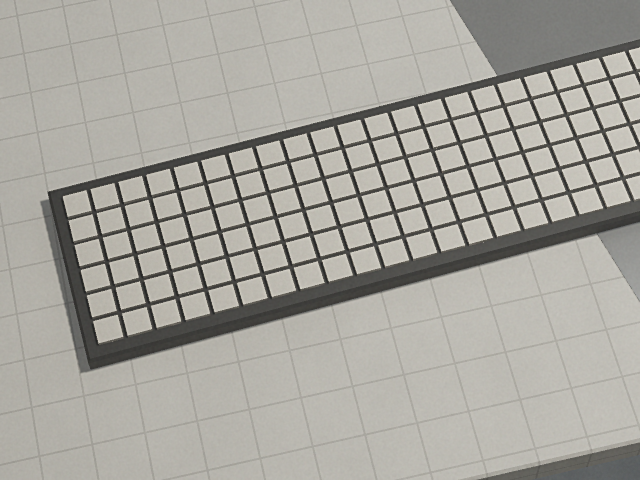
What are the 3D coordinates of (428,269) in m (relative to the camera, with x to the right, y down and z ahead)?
(0.070, 0.019, 1.065)

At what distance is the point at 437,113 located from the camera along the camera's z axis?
1.115 meters

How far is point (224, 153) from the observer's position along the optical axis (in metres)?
1.108

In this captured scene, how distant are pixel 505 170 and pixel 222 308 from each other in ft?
0.690

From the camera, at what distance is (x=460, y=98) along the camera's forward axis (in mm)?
1120

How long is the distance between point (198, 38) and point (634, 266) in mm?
346

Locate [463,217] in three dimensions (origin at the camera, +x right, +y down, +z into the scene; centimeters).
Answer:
(9.4, -1.5, 107.8)

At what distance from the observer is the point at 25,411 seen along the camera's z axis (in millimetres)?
1042

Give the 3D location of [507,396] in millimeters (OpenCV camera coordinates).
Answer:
(118, 99, 1038)

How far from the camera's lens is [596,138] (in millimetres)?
1102

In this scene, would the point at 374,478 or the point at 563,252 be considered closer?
the point at 374,478

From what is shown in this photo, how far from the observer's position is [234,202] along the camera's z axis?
109.0 centimetres

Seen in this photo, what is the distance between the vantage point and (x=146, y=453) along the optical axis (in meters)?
1.027

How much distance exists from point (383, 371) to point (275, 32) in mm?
271

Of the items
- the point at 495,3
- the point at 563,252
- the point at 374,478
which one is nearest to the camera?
the point at 374,478

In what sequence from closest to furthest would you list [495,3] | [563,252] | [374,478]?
[374,478] < [563,252] < [495,3]

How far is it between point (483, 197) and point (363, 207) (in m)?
0.079

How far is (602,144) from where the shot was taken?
1100 millimetres

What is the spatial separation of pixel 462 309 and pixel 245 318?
14.1cm

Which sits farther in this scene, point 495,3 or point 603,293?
point 495,3

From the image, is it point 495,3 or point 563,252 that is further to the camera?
point 495,3

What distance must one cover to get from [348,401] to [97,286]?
178 mm

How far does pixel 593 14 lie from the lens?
46.03 inches
